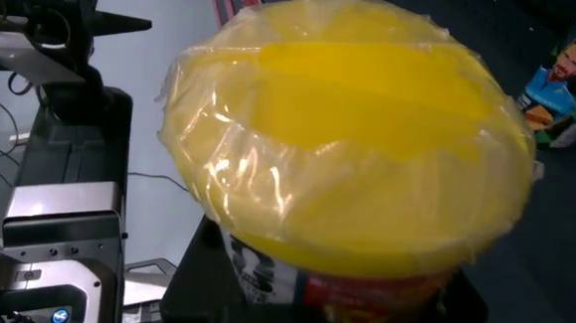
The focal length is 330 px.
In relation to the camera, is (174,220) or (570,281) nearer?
(570,281)

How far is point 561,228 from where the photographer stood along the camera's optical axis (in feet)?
0.912

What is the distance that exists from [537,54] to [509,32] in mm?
40

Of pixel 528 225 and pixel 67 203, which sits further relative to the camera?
pixel 67 203

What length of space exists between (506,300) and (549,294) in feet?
0.112

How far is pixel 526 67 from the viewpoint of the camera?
338 mm

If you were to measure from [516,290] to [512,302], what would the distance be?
0.036 feet

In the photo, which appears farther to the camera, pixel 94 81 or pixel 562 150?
pixel 94 81

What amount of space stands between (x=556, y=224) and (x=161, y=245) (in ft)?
3.826

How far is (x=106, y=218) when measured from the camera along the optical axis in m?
0.440

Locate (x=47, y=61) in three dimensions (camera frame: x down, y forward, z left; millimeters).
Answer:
(-134, 417, 321)

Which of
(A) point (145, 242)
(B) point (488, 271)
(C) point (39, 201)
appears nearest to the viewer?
(B) point (488, 271)

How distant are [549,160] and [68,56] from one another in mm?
572

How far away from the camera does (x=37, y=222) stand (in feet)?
1.389

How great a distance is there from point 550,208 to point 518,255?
0.064 m

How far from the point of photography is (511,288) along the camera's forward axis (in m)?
0.245

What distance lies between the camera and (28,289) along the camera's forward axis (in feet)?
1.231

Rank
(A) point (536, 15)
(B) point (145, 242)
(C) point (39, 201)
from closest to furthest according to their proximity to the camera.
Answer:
(A) point (536, 15) < (C) point (39, 201) < (B) point (145, 242)

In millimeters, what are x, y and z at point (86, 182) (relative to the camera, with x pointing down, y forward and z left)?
(31, 468, 300)

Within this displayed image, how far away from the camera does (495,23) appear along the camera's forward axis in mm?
364

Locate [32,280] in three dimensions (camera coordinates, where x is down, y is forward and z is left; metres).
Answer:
(0.146, 0.381, 0.312)

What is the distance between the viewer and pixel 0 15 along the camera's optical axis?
1.215 feet

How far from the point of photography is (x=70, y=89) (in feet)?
1.567
